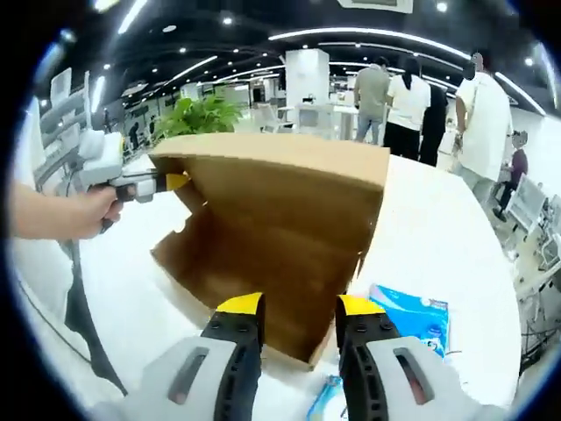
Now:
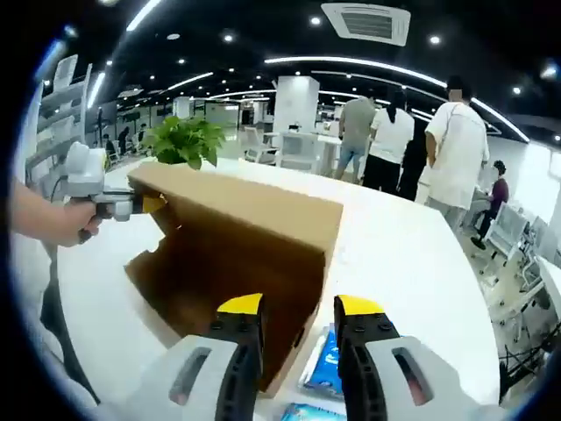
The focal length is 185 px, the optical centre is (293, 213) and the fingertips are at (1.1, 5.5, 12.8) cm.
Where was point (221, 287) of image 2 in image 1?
[253, 259]
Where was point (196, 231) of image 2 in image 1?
[224, 206]
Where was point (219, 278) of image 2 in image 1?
[251, 249]
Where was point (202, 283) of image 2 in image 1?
[232, 257]
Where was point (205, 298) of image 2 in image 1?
[237, 270]
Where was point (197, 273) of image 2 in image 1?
[228, 246]
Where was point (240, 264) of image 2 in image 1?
[272, 233]
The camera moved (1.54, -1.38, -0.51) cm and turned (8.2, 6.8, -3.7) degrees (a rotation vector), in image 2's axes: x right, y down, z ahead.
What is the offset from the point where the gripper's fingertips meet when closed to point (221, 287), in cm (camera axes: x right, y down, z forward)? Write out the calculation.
Match in image 1: (253, 259)
Lens distortion: too large to triangulate
Estimated depth ≈ 28.9 cm
Right of the camera ≈ -12.8 cm
Down from the camera ≈ 12.9 cm
Offset = (right, down, depth) − fingertips = (-12.8, 12.9, 28.9) − (1.1, 5.5, 12.8) = (-13.9, 7.4, 16.1) cm
If I closed now, would that point be between the fingertips? no
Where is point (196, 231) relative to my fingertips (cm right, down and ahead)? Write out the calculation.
Match in image 1: (224, 206)
Lens distortion: small
With the camera's turn undone = (224, 206) rotated by (-8.2, -6.8, 3.7) degrees = (197, 227)
Shift in y = 227 − 231 = -4 px, too small to triangulate
Estimated depth ≈ 30.2 cm
Right of the camera ≈ -17.7 cm
Down from the camera ≈ 3.3 cm
Offset = (right, down, depth) − fingertips = (-17.7, 3.3, 30.2) − (1.1, 5.5, 12.8) = (-18.8, -2.2, 17.4) cm
If I closed now, would that point be between the fingertips? no
